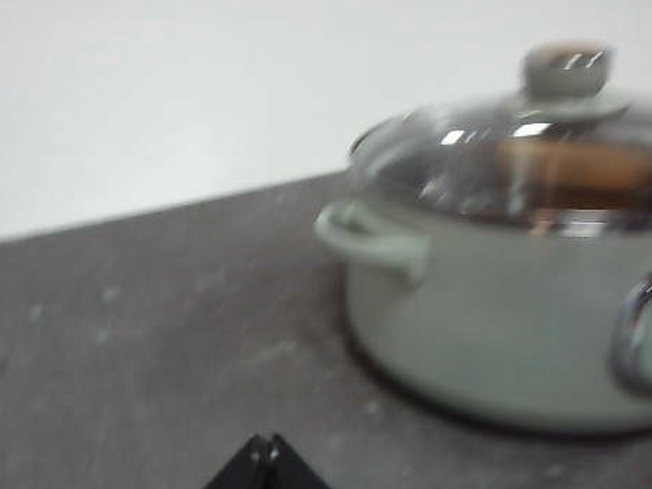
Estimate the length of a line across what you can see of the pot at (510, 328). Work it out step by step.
True size: about 19.2 cm
Edges: (511, 92), (511, 428)
Size in pixels = 428 - 92 = 336 px
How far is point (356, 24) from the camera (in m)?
0.750
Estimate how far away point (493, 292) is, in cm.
31.6
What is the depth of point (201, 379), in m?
0.448
